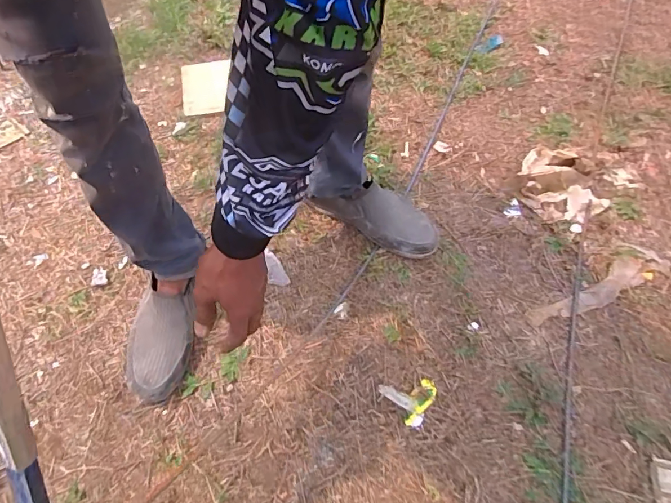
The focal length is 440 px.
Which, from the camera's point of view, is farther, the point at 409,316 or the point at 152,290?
the point at 409,316

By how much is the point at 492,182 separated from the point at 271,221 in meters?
0.646

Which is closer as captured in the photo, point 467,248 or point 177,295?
point 177,295

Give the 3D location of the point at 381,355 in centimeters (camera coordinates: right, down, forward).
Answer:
(6.3, 15.5, 72.6)

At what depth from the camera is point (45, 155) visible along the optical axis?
35.43 inches

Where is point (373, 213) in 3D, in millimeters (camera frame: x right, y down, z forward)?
(61, -71, 786)

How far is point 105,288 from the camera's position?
0.739m

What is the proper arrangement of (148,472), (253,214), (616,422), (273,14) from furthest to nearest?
1. (616,422)
2. (148,472)
3. (253,214)
4. (273,14)

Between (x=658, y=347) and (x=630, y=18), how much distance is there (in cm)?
95.5

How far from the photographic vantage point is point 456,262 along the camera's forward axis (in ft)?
2.677

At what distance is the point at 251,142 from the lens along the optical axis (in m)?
0.345

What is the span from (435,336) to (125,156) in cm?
53.6

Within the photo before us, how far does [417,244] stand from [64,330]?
61.2 cm

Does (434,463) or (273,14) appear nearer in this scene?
(273,14)

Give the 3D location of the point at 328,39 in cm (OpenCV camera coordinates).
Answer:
(-0.6, -13.5, 26.8)

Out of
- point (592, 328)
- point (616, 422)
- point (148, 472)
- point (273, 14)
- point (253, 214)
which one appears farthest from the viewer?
point (592, 328)

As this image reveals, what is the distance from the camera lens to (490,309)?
775mm

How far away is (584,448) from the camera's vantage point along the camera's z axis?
0.662 metres

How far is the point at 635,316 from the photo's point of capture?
29.82 inches

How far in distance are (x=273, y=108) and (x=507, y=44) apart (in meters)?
1.088

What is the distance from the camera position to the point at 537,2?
1261mm

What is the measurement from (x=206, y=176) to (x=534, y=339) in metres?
0.646

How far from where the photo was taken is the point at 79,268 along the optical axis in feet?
2.466
